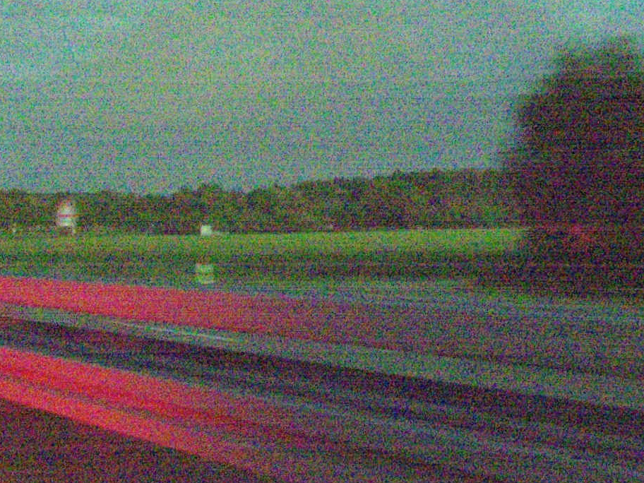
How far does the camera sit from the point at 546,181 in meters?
19.5

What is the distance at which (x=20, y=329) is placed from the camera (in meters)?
12.6

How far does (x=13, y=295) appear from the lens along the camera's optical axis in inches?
864

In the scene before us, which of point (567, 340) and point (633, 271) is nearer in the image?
point (567, 340)

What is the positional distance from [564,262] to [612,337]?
643 centimetres

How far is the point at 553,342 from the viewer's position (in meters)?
13.0

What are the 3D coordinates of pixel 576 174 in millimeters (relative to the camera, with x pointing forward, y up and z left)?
(20703, 1872, -7131)

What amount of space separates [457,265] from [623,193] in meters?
11.3

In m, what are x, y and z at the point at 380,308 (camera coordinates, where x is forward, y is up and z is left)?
(17.55, -1.58, -1.39)

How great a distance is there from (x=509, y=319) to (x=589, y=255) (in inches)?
219

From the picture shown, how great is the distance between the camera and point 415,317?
649 inches

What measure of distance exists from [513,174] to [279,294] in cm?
807

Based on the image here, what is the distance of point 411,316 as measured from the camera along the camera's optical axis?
1650 cm

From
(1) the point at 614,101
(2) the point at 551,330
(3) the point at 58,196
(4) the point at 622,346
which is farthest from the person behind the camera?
(3) the point at 58,196

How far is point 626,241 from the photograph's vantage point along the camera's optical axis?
19.2m

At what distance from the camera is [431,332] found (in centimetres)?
1442

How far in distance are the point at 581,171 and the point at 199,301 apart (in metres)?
11.4

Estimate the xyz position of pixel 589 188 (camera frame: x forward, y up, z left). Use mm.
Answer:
(19648, 1413, -7098)

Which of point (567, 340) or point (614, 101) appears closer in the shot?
point (567, 340)

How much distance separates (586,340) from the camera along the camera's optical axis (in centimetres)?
1302

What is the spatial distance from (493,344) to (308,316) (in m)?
6.00

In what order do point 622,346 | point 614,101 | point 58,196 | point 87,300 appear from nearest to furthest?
point 622,346 < point 614,101 < point 87,300 < point 58,196

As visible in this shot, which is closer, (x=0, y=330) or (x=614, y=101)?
(x=0, y=330)
